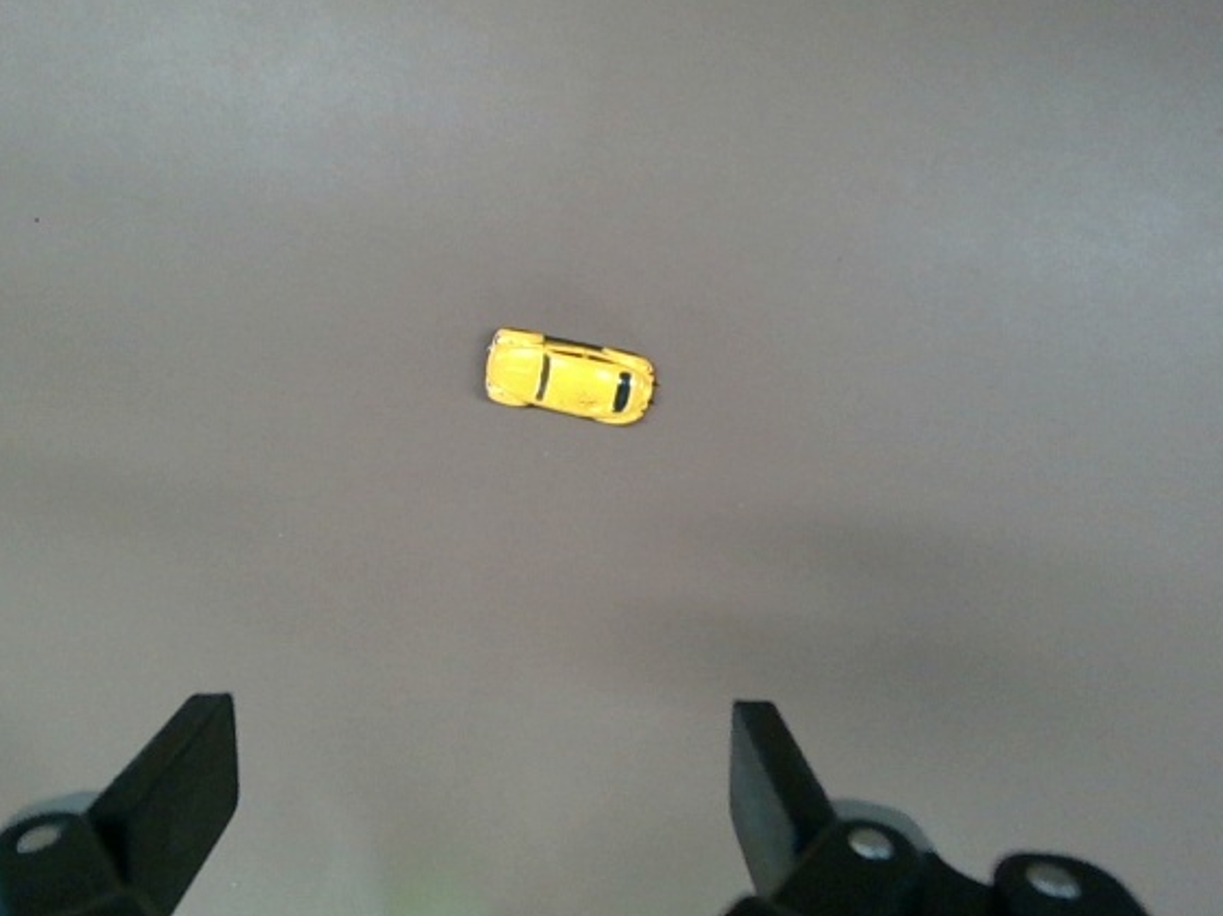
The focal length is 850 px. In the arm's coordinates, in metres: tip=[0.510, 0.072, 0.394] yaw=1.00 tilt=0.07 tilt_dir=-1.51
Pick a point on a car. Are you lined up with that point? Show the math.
Car: at (570, 376)
Going straight down, the gripper lands at: (557, 408)
Error right in the picture ≈ 0.009 m
Error up in the picture ≈ 0.025 m
Picture right, in the arm's axes = (cos(yaw), sin(yaw)) = (cos(1.00), sin(1.00)) = (0.540, 0.841)
Picture up, in the arm's axes = (-sin(yaw), cos(yaw)) = (-0.841, 0.540)
Move = error right × picture right + error up × picture up = 0.009 × (0.540, 0.841) + 0.025 × (-0.841, 0.540) = (-0.016, 0.021) m
Target = tip + move = (0.510, 0.072) + (-0.016, 0.021) = (0.494, 0.093) m
Distance to move = √((-0.016)² + 0.021²) = 0.026 m
Lined up (within 0.02 m)? 0.026 ≥ 0.02, so no
